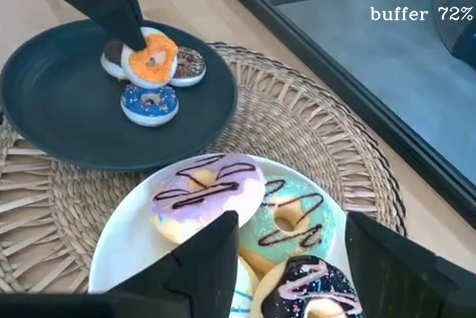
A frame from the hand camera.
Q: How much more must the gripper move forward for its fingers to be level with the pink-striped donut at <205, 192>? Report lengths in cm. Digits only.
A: 10.0
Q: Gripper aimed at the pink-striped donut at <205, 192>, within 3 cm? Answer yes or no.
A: No.
